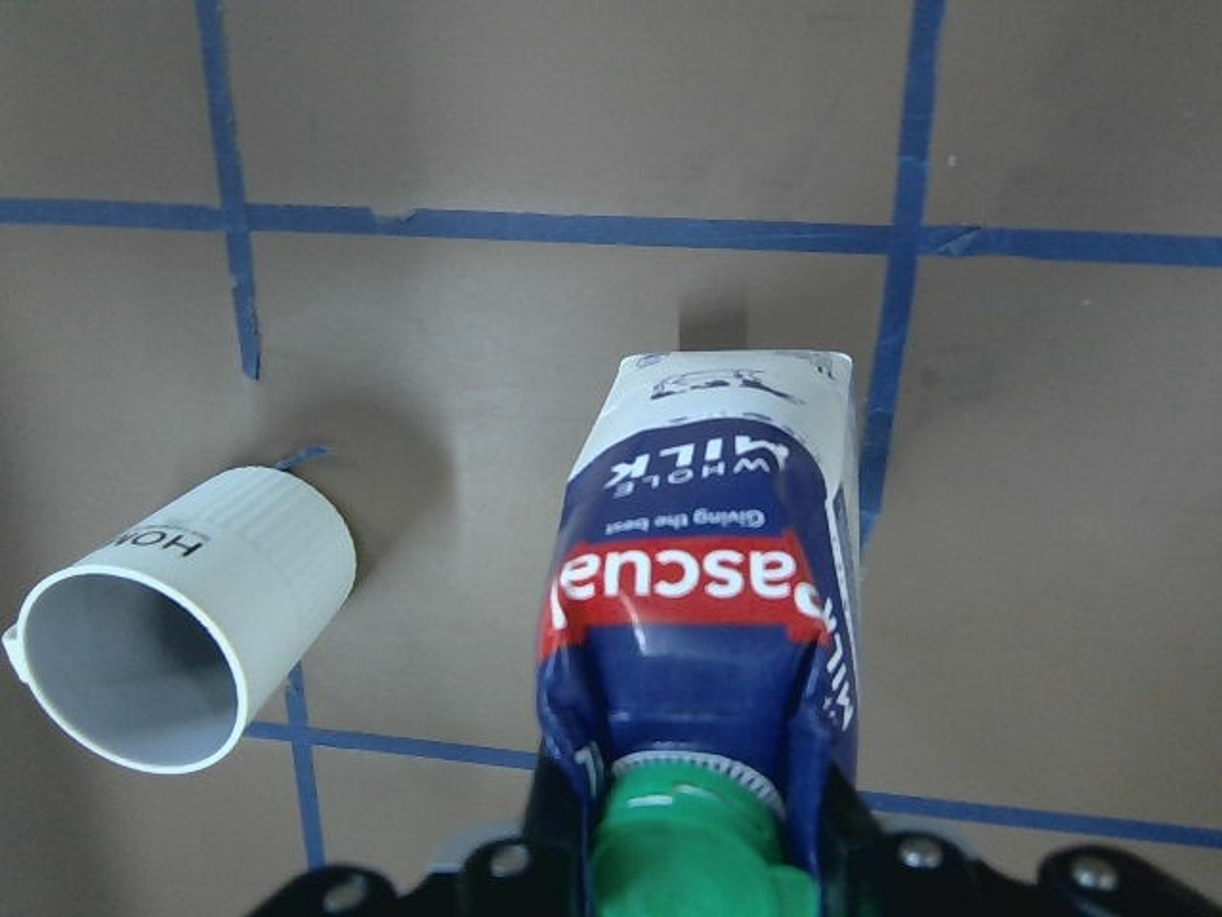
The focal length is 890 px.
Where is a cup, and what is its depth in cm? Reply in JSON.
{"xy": [155, 644], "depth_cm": 35.3}
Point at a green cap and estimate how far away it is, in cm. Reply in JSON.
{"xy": [684, 839], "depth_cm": 12.1}
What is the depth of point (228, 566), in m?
0.304
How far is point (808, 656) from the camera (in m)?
0.131
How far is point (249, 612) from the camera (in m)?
0.300
